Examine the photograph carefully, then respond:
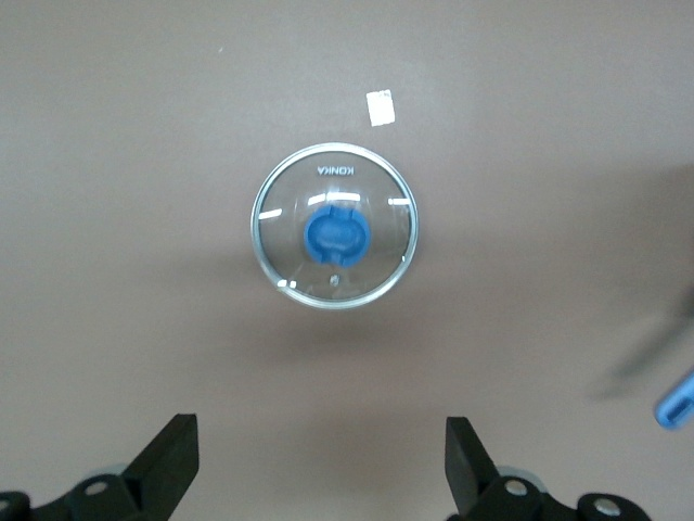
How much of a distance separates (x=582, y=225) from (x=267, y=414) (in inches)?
16.13

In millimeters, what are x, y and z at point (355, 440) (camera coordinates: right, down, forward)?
(6, 207, 496)

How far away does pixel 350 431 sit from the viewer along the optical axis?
0.493 meters

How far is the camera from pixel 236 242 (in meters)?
0.438

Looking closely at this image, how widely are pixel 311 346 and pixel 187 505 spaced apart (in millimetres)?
256

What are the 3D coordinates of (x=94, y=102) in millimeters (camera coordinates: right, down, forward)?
(-246, -157, 401)

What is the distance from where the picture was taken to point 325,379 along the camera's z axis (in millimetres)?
477

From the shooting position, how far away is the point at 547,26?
40.7 cm

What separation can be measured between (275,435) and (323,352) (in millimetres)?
119

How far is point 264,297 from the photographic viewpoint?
0.452 metres

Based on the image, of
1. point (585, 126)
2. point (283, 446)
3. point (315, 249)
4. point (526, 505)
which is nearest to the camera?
point (526, 505)

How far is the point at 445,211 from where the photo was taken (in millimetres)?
442

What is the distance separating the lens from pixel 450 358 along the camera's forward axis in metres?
0.479

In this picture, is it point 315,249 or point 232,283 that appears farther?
point 232,283

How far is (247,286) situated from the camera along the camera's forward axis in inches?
17.66

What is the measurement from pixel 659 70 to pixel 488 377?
0.366m

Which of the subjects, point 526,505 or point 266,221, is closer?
point 526,505

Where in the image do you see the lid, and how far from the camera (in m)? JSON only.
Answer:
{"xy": [334, 242], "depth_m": 0.400}
